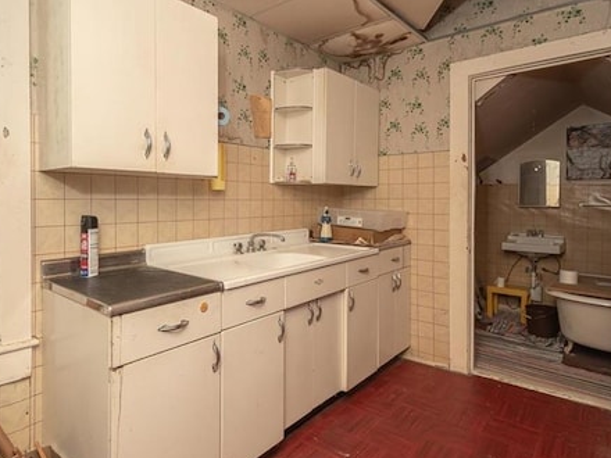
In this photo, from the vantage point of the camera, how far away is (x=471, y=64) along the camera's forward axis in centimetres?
272

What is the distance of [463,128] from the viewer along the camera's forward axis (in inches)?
110

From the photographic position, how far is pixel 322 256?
240 cm

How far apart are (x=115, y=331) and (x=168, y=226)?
86 centimetres

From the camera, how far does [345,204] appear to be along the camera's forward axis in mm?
3366

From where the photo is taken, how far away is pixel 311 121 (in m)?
2.60

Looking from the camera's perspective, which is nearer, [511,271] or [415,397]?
[415,397]

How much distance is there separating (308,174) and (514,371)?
207cm

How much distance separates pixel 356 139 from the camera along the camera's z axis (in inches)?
113

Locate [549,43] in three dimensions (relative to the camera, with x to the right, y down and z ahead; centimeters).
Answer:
(150, -116, 248)

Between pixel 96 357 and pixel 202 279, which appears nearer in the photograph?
pixel 96 357

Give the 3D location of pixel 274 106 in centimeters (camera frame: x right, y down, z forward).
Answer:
(-22, -85, 259)

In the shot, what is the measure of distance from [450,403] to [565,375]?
1.05 meters

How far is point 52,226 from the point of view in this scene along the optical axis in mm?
1551

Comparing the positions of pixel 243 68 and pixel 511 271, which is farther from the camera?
pixel 511 271

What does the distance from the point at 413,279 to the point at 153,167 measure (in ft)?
7.34

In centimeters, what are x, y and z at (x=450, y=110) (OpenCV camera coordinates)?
(103, -86, 283)

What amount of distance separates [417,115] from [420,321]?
5.19 feet

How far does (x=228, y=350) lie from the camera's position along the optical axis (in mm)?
1598

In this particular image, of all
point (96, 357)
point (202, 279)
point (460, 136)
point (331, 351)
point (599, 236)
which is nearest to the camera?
point (96, 357)

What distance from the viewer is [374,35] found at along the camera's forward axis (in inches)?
107

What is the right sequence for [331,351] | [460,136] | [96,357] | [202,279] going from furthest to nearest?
1. [460,136]
2. [331,351]
3. [202,279]
4. [96,357]

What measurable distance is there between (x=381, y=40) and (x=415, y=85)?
436 mm
